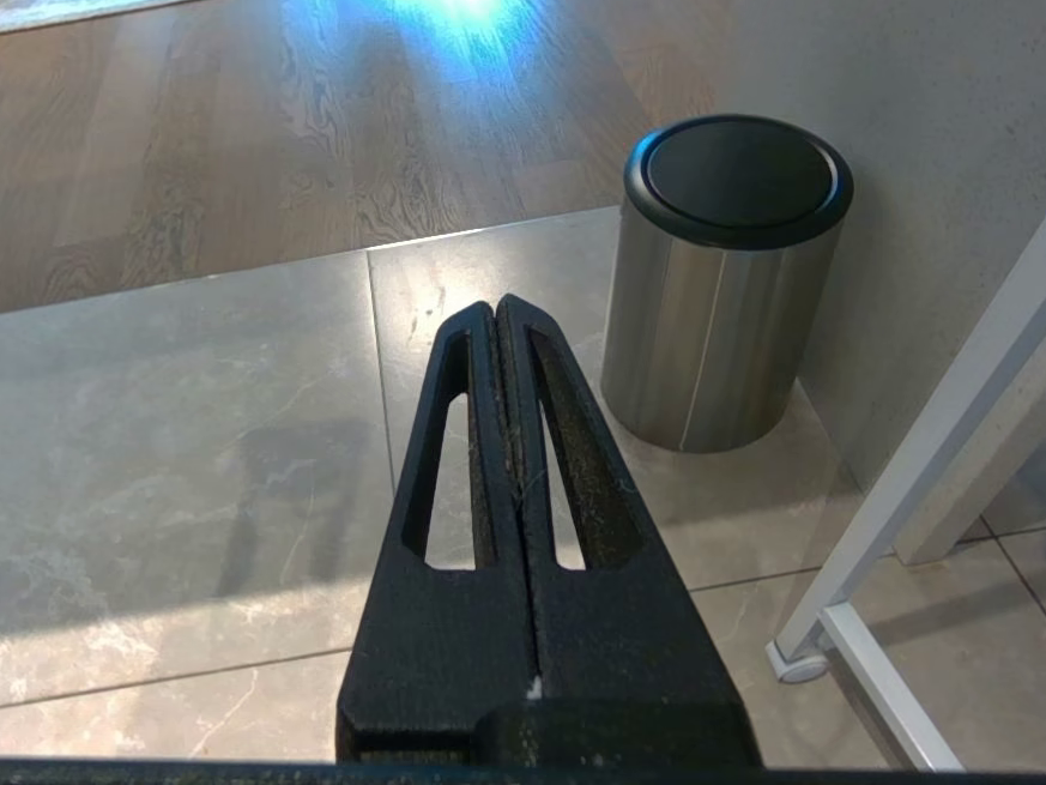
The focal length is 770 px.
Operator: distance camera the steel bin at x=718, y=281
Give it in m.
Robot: roughly 0.696 meters
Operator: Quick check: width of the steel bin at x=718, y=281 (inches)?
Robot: roughly 7.9 inches
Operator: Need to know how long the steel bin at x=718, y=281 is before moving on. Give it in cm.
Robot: roughly 36.3 centimeters
